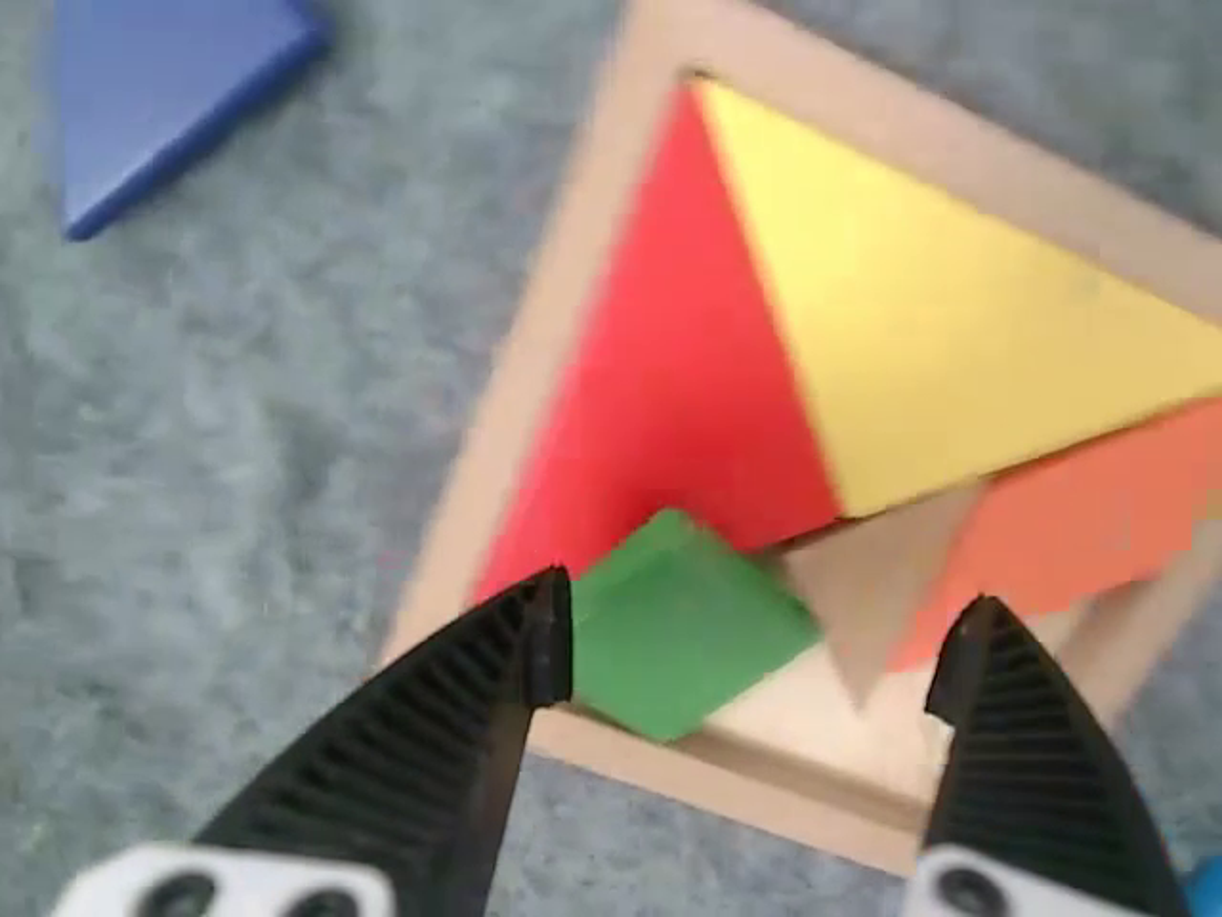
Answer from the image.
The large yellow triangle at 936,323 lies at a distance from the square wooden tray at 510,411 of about 65 mm.
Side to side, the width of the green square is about 39 mm.
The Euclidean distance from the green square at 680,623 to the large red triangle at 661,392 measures 36 mm.
